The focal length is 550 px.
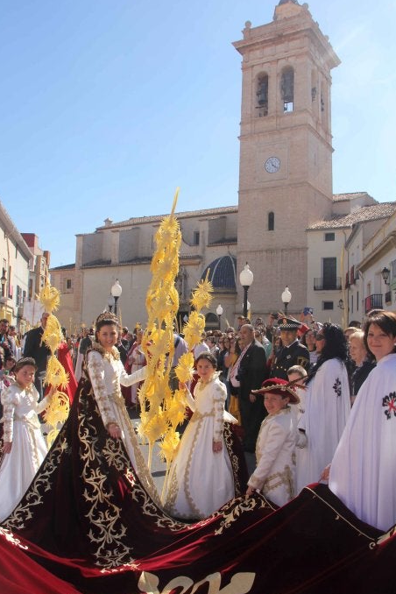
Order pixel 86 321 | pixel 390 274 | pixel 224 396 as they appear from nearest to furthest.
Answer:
pixel 224 396
pixel 390 274
pixel 86 321

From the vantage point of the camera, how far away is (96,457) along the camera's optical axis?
488 centimetres

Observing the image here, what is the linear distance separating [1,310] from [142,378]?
2669 cm

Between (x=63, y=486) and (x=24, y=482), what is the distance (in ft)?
2.79

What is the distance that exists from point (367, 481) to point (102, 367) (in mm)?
2786

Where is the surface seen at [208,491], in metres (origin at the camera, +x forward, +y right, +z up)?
(5.54, 0.11, -1.96)

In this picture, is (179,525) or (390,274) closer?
(179,525)

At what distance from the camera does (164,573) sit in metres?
3.63

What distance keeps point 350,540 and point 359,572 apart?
0.64 feet

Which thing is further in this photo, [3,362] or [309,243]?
[309,243]

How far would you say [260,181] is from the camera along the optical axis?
1531 inches

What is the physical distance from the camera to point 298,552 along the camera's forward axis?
10.3 feet

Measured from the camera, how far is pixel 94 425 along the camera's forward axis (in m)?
5.02

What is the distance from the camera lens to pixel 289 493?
15.3ft

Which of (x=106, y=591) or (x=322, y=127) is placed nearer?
(x=106, y=591)

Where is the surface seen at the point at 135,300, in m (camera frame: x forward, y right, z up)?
(44.58, -5.07, -0.32)

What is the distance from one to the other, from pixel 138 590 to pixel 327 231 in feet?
111

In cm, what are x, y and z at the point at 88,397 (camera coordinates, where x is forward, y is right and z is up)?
(514, -102, -94)

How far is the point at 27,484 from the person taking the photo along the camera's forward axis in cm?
535

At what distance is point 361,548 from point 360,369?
279cm

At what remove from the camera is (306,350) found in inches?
307

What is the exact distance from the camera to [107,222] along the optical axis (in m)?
53.9

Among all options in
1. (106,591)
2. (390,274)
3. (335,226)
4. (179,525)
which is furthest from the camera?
(335,226)
